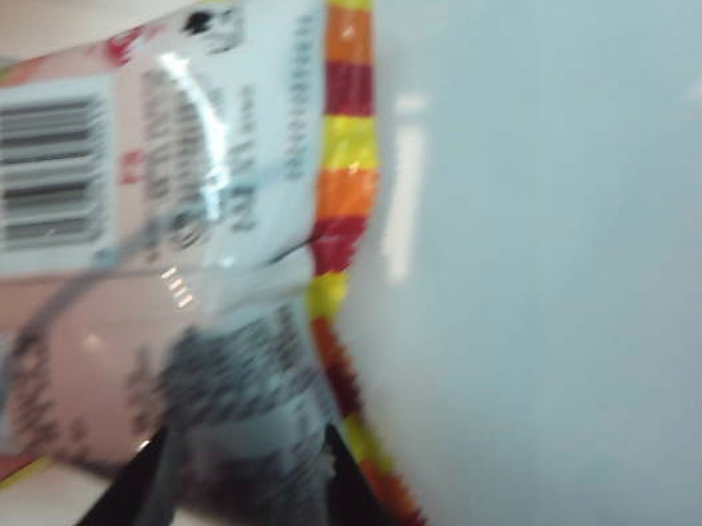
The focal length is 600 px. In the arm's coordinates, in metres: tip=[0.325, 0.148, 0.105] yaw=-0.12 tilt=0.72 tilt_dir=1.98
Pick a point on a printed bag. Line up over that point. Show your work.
Printed bag: at (140, 221)
Spot straight below the gripper: (328, 393)
Gap right in the image ≈ -0.028 m
Gap up in the image ≈ 0.035 m
Image right, in the arm's axes = (cos(yaw), sin(yaw)) = (cos(-0.12), sin(-0.12)) = (0.993, -0.120)
Image up, in the arm's axes = (-sin(yaw), cos(yaw)) = (0.120, 0.993)
Move = gap right × image right + gap up × image up = -0.028 × (0.993, -0.120) + 0.035 × (0.120, 0.993) = (-0.024, 0.038) m
Goal = tip + move = (0.325, 0.148) + (-0.024, 0.038) = (0.301, 0.186) m
Length of the move = √((-0.024)² + 0.038²) = 0.045 m
Lined up before the move (within 0.02 m)? 0.045 ≥ 0.02, so no
